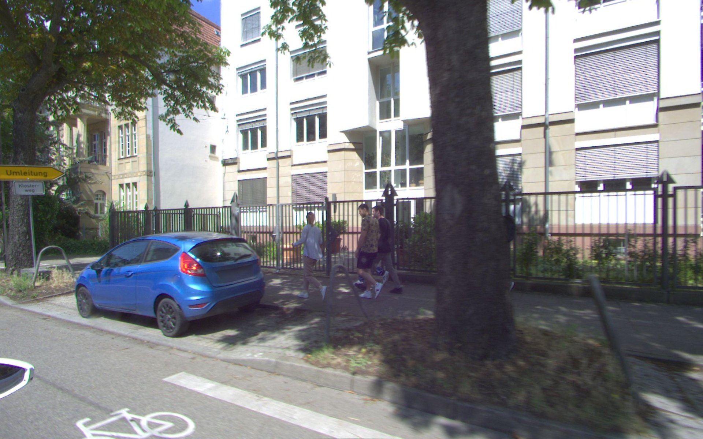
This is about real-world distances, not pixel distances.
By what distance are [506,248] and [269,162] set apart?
1644cm

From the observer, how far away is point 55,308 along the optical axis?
721 centimetres

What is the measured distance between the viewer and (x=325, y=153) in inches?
671

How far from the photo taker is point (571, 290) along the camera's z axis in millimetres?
6840

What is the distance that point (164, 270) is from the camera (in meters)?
5.31

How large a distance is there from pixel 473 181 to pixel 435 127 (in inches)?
27.2

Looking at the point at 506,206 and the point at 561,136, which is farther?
the point at 561,136

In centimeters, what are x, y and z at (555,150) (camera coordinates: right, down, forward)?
(688, -248, 1215)

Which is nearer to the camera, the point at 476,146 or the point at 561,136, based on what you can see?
the point at 476,146

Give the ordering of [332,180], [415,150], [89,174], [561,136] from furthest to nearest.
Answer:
[89,174]
[415,150]
[332,180]
[561,136]

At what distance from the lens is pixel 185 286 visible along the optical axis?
5.12 m

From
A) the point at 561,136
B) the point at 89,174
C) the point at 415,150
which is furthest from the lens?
the point at 89,174

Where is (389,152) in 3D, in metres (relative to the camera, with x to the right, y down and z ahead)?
(1.82, -3.44, 17.28)

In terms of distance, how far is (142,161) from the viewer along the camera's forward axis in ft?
79.8

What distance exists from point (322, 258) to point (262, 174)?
12919 mm

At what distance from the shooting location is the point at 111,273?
596cm

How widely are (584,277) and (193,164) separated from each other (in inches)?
1037

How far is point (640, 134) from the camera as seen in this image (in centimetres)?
1104

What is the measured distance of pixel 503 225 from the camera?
3553 mm

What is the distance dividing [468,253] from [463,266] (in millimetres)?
136

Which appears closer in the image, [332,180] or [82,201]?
[332,180]

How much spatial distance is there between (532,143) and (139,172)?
78.7ft

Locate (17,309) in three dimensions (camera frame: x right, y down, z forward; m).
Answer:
(-6.81, 1.62, 7.32)
